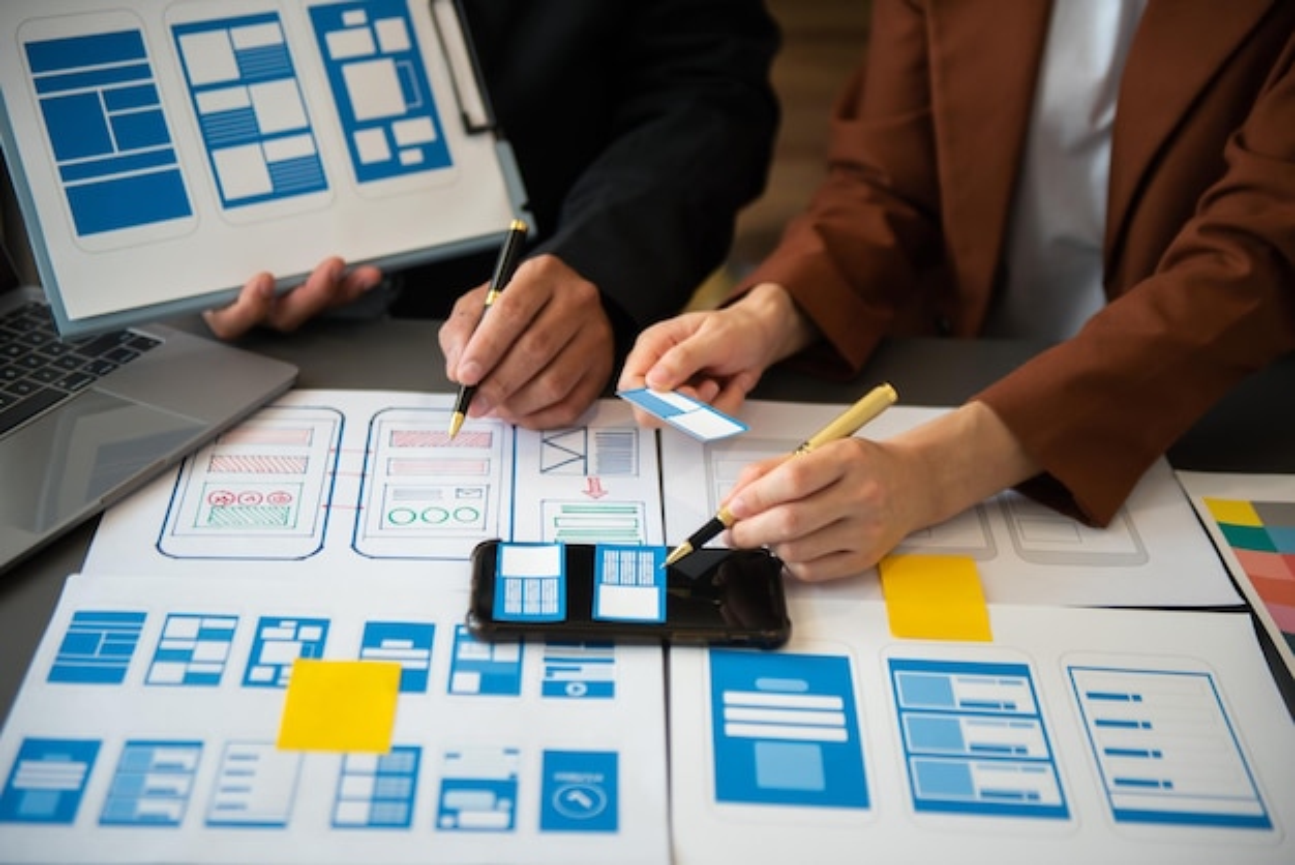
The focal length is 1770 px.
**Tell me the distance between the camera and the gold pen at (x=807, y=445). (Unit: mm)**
842 millimeters

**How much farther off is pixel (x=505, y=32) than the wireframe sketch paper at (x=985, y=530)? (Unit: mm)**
228 millimeters

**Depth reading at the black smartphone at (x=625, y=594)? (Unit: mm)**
798 millimeters

